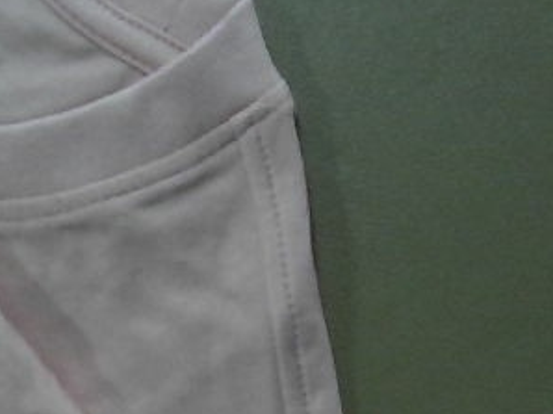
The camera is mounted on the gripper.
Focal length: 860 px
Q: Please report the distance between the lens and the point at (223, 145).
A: 18 cm
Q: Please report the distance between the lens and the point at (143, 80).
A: 18 cm
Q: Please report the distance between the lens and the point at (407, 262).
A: 18 cm
